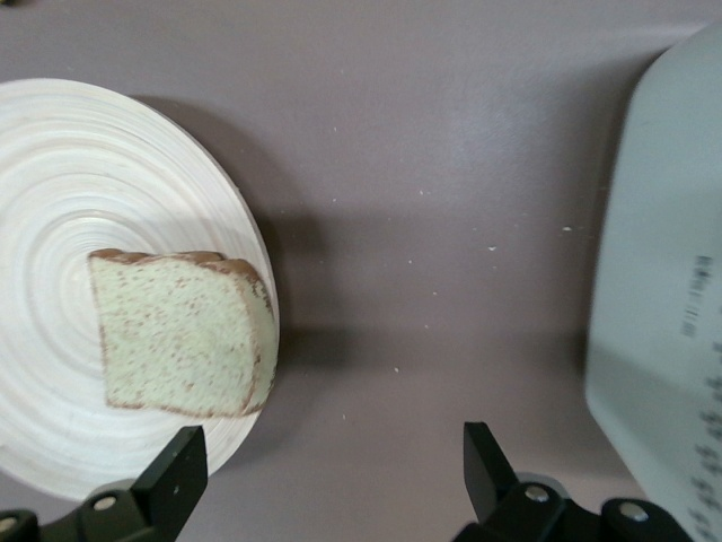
Q1. Give the depth of the spot at pixel (x=367, y=136) relative to the camera.
a. 171 millimeters
b. 287 millimeters
c. 102 millimeters
d. 483 millimeters
A1. b

Q2. How far from the spot at pixel (x=230, y=411) is the spot at pixel (x=241, y=270)?
a. 94 millimeters
b. 48 millimeters
c. 186 millimeters
A2. a

Q3. How far does the spot at pixel (x=372, y=121) lie from the point of view of this shot?
a. 198 millimeters
b. 285 millimeters
c. 137 millimeters
A3. b

Q4. I want to know how far the spot at pixel (x=300, y=456) is from the camera.
a. 340 millimeters
b. 949 millimeters
c. 568 millimeters
A4. a

Q5. Give the 3D distance separating the spot at pixel (x=372, y=121) and the spot at pixel (x=190, y=159).
a. 234 millimeters
b. 66 millimeters
c. 124 millimeters
d. 35 millimeters
A5. c

Q6. Report the point-to-point distance between the spot at pixel (x=266, y=285) and the spot at pixel (x=300, y=456).
a. 149 millimeters
b. 252 millimeters
A6. a

Q7. Let me know whether the spot at pixel (x=241, y=270) is farther from the camera than 600 millimeters.
a. Yes
b. No
A7. b

Q8. Depth to the spot at pixel (x=230, y=411), please.
a. 175 millimeters
b. 286 millimeters
A8. b

